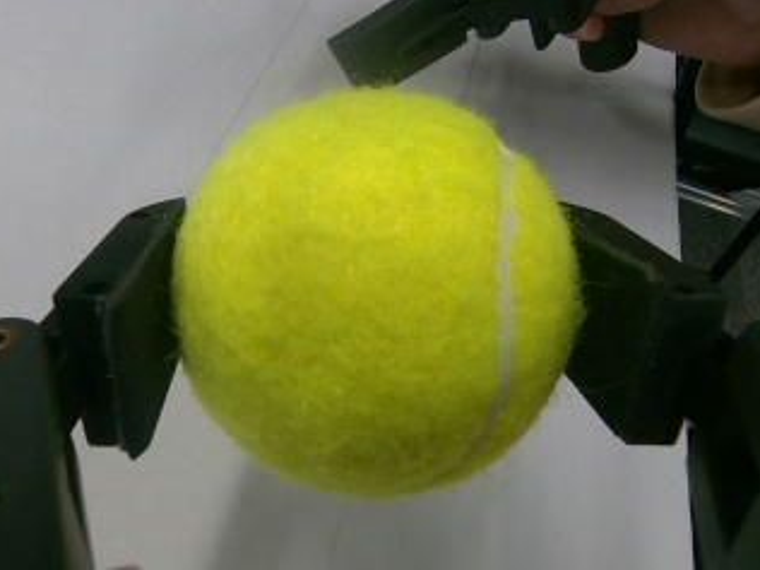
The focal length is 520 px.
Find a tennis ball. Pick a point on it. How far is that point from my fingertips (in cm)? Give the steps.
Where the fingertips would meet: pixel (349, 258), depth ~ 10.8 cm
Tennis ball: pixel (373, 277), depth ~ 5.8 cm
Forward = object depth - fingertip depth = 5.8 - 10.8 = -5.0 cm
Right of the fingertips ~ 0.1 cm
Down from the fingertips ~ 0.4 cm
Straight-line distance = sqrt(forward**2 + right**2 + down**2) = sqrt((-5.0)**2 + 0.1**2 + 0.4**2) = 5.0 cm
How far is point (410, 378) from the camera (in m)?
0.060
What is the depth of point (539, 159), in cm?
24.3
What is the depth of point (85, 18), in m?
0.249
